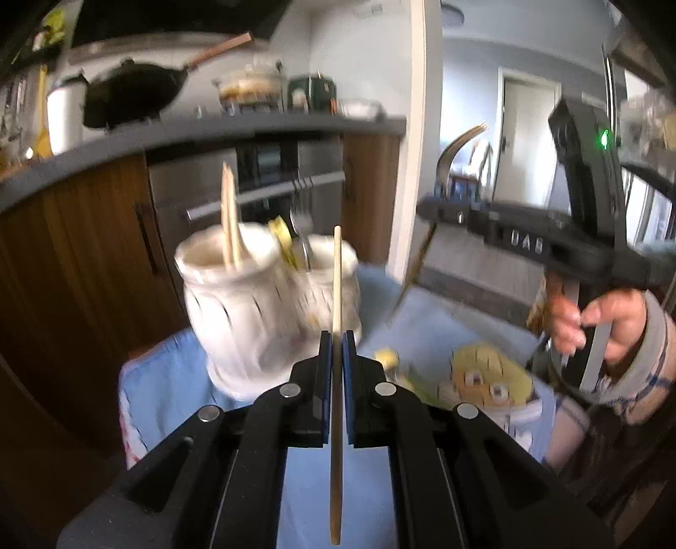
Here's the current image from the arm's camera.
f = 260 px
In three-dimensional space, how far apart are point (361, 218) and point (293, 292)? Answer: 83.4 centimetres
How far back from the lens is point (178, 317)? Answer: 50.9 centimetres
Relative to the camera, is point (501, 108) farther off than point (361, 218)? Answer: Yep
Length of the straight line joining point (429, 187) and point (501, 108)? Answer: 255.5 centimetres
what depth is point (138, 307) at Answer: 42.0 centimetres
Is point (429, 187) or is point (511, 153) the farther one from the camera? Answer: Point (511, 153)
Tell me the distance from the viewpoint to point (293, 292). Answer: 22.2 centimetres
Please give distance of point (178, 317) from point (511, 153). Answer: 387.6 centimetres
